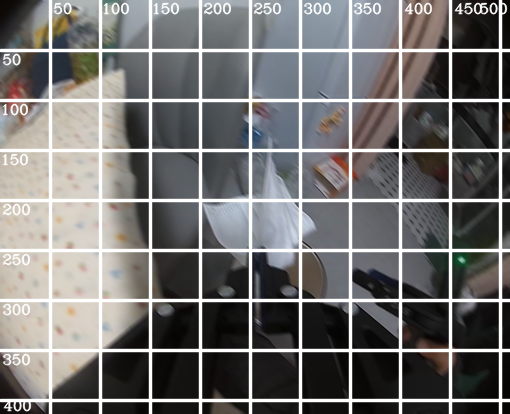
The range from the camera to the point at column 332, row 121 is 85 centimeters.
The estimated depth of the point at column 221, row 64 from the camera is 35 centimeters.
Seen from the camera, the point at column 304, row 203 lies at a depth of 111 centimeters.
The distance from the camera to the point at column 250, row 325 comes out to 6 centimeters.
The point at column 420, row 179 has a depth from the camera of 159 centimeters.
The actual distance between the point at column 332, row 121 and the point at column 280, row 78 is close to 34 centimeters.
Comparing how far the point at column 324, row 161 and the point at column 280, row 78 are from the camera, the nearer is the point at column 280, row 78.
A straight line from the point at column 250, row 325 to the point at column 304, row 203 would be 109 centimeters long.
